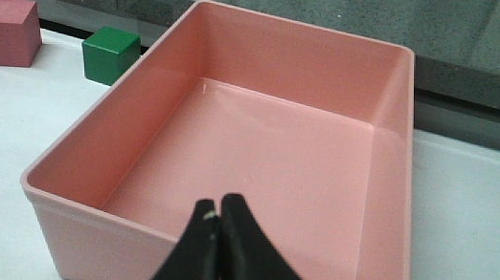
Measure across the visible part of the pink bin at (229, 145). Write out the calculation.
True size: about 24.7 cm
Edges: (60, 137), (411, 185)
Size in pixels = sqrt((411 - 60)^2 + (185 - 137)^2) = 354 px
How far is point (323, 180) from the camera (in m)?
0.462
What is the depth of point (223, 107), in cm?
53.8
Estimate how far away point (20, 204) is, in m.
0.407
